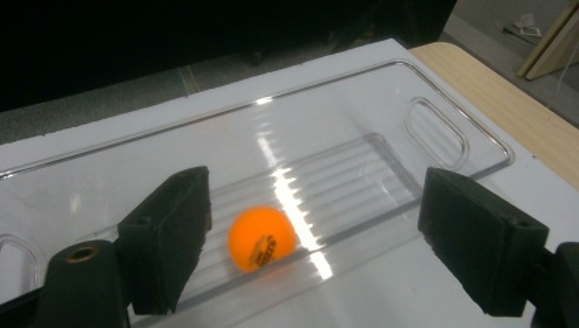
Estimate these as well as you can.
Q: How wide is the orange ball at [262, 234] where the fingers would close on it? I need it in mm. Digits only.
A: 37
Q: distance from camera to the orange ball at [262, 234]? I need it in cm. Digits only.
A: 16.3
